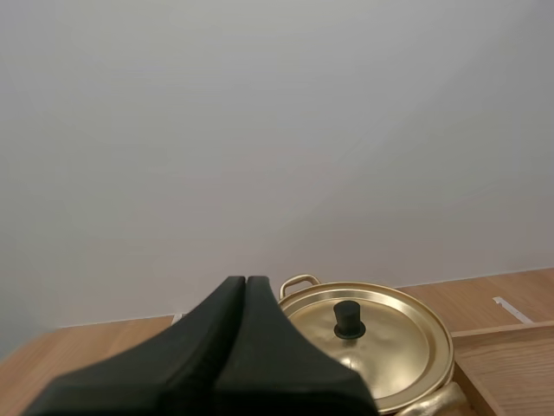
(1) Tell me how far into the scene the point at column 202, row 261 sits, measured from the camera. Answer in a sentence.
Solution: From the viewpoint of this photo, the point at column 202, row 261 is 492 mm away.
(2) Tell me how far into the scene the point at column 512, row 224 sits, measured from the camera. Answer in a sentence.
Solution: From the viewpoint of this photo, the point at column 512, row 224 is 499 mm away.
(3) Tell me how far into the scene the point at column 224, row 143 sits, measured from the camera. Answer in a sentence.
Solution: From the viewpoint of this photo, the point at column 224, row 143 is 449 mm away.
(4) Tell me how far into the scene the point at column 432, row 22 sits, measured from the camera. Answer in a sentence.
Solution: From the viewpoint of this photo, the point at column 432, row 22 is 421 mm away.
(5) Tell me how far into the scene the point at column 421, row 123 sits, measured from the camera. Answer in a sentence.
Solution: From the viewpoint of this photo, the point at column 421, row 123 is 453 mm away.
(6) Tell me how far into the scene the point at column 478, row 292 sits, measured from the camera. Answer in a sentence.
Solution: From the viewpoint of this photo, the point at column 478, row 292 is 477 mm away.
